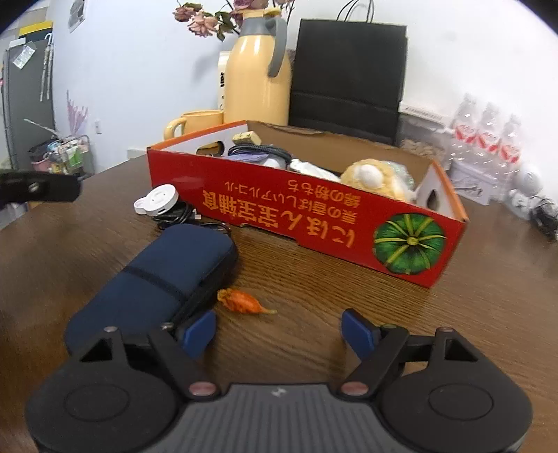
Prompt: What is the range offset of the spot at pixel (292,94) behind the spot at pixel (253,365)? Answer in a sentence.
Response: Depth-wise, the spot at pixel (292,94) exceeds the spot at pixel (253,365) by 0.391 meters.

Prompt: Estimate how far from the lens the spot at pixel (145,319) is. Answer in a sentence.
Response: Seen from the camera, the spot at pixel (145,319) lies at a depth of 0.130 meters.

Prompt: Is the distance from the camera to the spot at pixel (105,90) smaller than the distance from the camera to the spot at pixel (139,182)?
Response: no

